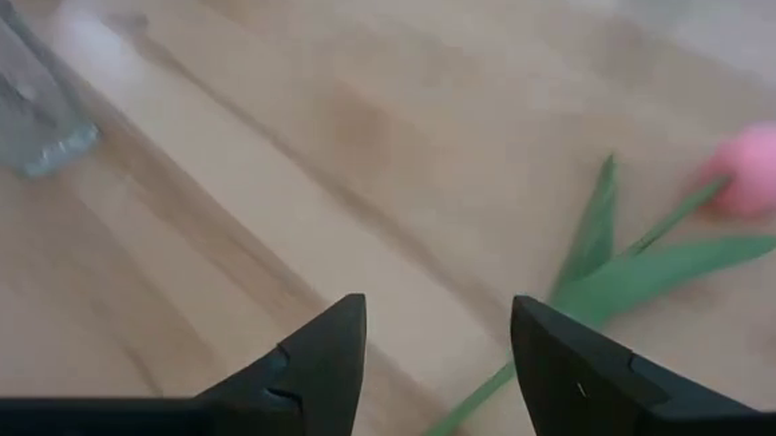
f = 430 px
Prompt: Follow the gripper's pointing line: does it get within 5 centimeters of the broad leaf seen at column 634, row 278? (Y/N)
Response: N

